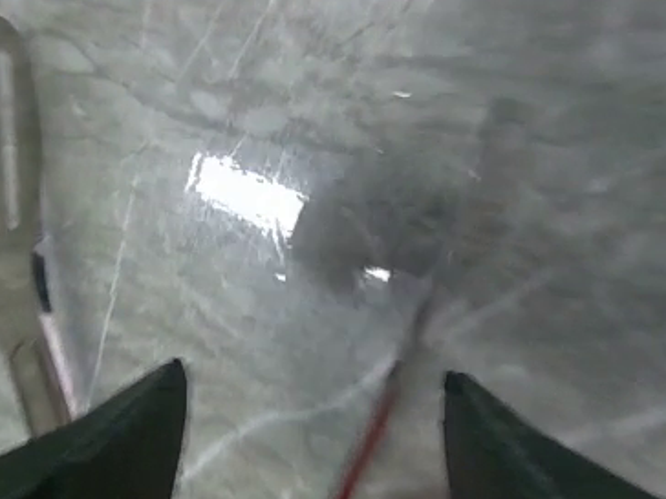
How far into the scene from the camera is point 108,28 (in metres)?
0.179

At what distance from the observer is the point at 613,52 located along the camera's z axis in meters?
0.156

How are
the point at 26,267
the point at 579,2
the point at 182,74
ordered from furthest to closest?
the point at 26,267 → the point at 182,74 → the point at 579,2

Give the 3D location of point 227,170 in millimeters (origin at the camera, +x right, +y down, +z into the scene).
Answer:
(-27, -20, 184)

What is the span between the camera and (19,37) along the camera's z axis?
185 millimetres

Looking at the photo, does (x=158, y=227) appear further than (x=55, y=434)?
Yes

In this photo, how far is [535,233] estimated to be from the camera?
0.566 ft

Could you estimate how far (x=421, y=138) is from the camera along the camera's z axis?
17.1 cm

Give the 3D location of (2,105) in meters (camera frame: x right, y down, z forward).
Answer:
(-0.087, -0.038, 0.192)

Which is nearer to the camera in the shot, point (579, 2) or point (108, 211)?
point (579, 2)

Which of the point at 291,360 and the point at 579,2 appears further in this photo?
the point at 291,360

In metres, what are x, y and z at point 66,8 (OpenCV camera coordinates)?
(-0.065, -0.059, 0.179)

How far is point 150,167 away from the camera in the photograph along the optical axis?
18.8cm

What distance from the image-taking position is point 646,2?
15.2cm

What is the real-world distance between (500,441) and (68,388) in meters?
0.159

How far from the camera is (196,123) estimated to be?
18.2 cm

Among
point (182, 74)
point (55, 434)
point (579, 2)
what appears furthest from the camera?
point (182, 74)

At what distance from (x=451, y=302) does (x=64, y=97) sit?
0.112 meters

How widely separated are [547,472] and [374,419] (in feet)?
0.372

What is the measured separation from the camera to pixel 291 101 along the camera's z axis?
17.5cm

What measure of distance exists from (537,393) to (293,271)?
7.2 cm

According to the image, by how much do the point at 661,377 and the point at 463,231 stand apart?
63 millimetres
